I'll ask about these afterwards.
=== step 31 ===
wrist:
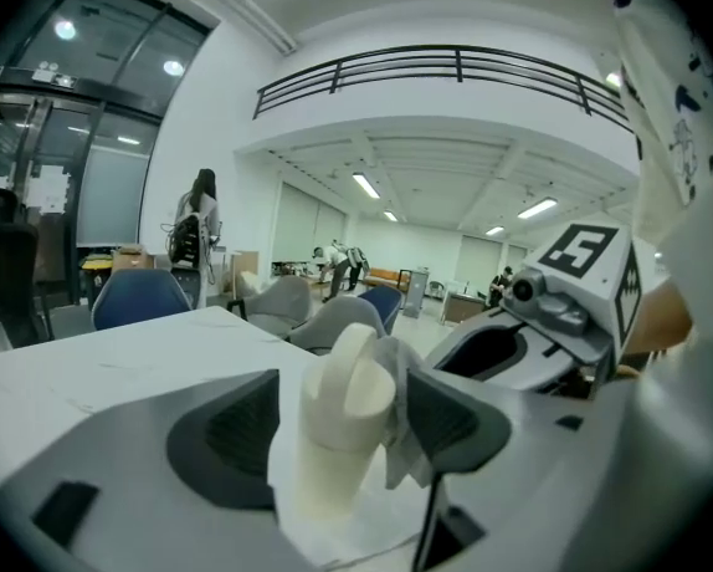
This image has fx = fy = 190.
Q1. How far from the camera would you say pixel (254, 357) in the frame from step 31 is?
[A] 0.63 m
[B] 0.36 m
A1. B

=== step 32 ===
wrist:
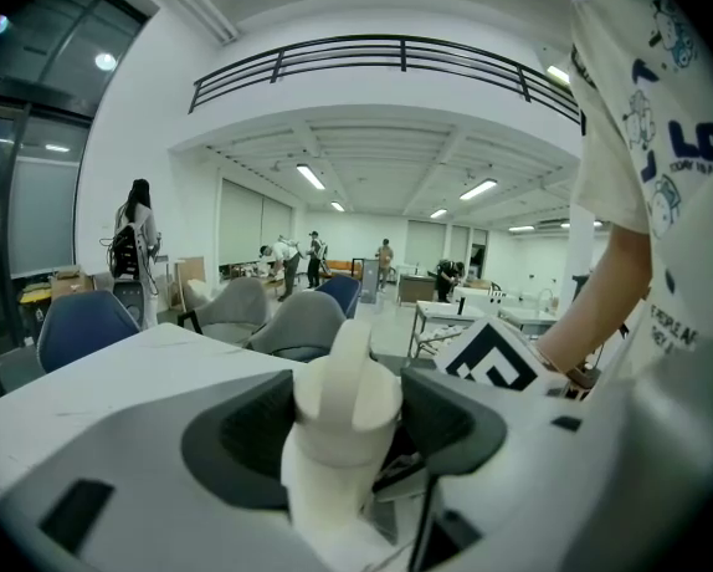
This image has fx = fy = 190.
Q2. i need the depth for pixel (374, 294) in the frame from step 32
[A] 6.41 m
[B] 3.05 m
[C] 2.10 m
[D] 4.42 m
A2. D

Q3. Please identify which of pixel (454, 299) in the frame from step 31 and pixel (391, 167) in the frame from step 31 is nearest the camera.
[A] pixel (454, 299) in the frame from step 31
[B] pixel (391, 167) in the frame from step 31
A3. B

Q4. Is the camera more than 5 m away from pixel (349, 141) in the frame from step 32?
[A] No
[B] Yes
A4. A

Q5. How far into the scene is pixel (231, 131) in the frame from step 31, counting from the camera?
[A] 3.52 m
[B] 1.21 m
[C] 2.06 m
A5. C

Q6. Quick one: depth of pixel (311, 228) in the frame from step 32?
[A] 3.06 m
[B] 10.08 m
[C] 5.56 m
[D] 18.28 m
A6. C

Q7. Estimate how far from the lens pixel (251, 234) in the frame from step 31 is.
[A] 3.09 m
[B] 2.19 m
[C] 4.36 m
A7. A

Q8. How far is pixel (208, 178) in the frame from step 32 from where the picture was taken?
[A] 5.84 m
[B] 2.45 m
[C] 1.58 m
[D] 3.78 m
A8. B

